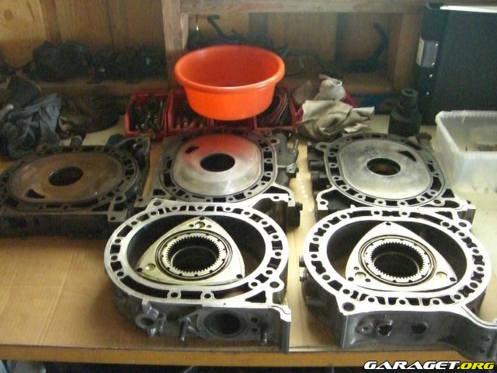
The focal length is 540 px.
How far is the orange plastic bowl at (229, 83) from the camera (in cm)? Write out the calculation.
Edge pixels: (173, 73), (285, 73)
Real span ≈ 29.1 cm
Apparent span = 285 - 173 = 112 px
Depth = focal length × real span / apparent span = 540 × 29.1 / 112 = 140.3 cm
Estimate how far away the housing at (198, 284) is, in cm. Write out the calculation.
Edge pixels: (104, 268), (287, 268)
Real span ≈ 32.6 cm
Apparent span = 287 - 104 = 183 px
Depth = focal length × real span / apparent span = 540 × 32.6 / 183 = 96.2 cm
